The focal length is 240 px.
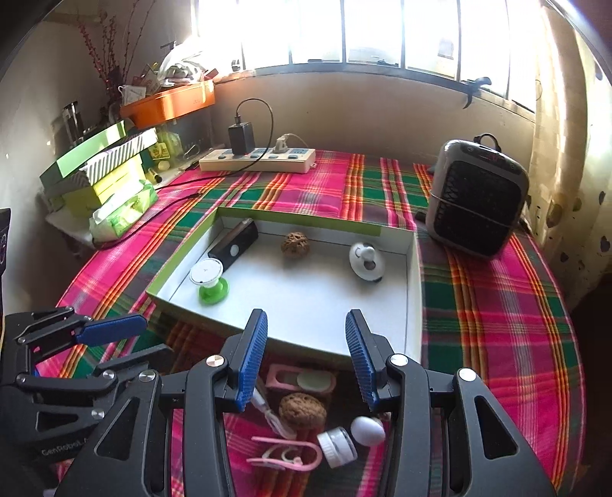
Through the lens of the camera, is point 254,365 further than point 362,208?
No

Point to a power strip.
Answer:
(280,164)

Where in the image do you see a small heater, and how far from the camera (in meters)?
(478, 199), 0.195 meters

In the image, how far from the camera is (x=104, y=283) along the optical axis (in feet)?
0.784

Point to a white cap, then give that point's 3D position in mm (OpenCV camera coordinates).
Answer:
(338, 447), at (21, 114, 105)

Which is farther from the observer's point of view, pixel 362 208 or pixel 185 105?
pixel 185 105

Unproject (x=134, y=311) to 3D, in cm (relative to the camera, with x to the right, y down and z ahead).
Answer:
(-19.0, 6.1, 21.0)

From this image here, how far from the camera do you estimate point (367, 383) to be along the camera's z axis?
7.3 cm

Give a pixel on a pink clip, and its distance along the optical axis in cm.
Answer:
(284, 455), 11.2 cm

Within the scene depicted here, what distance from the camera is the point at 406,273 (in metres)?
0.229

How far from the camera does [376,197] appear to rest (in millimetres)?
345

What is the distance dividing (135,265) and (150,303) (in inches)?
3.36

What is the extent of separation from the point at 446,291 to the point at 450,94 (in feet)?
1.520

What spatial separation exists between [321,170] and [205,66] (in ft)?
1.384

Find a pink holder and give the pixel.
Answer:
[300,379]

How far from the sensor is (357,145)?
528mm

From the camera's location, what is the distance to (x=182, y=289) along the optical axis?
0.746ft

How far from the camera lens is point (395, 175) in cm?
40.8

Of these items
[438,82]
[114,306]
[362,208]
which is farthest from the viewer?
[438,82]

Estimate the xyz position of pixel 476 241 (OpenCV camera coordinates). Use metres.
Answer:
(0.200, -0.017, 0.220)

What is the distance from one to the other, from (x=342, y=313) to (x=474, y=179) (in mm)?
194

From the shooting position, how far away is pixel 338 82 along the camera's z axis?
437 mm

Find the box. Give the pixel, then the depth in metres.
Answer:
(415, 306), 0.178 metres
